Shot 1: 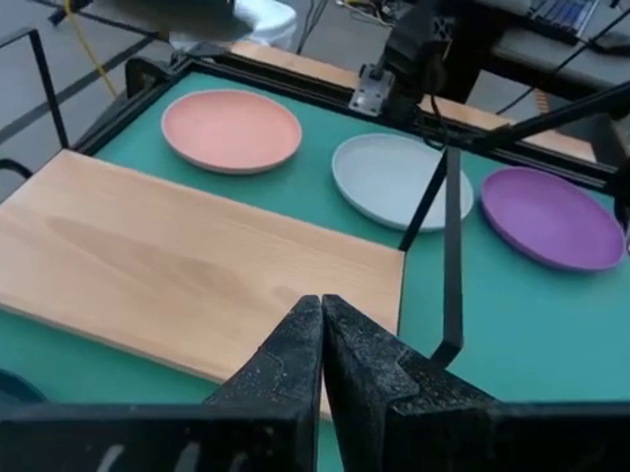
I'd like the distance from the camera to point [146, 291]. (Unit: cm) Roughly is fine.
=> 36
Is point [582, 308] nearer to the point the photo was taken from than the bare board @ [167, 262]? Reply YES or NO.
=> NO.
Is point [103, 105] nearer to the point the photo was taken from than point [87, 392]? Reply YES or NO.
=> NO.
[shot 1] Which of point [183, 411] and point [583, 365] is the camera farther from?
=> point [583, 365]
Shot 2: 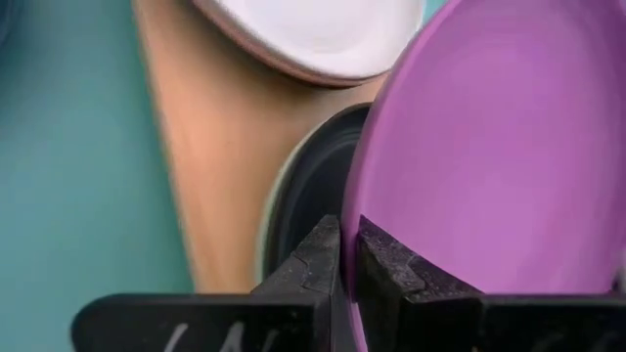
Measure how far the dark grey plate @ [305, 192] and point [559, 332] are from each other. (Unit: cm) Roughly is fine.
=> 14
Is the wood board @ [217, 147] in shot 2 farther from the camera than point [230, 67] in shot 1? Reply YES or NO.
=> NO.
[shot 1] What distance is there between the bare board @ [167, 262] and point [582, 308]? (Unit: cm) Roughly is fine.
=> 46
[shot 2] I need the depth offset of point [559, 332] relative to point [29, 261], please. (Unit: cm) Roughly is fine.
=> -11
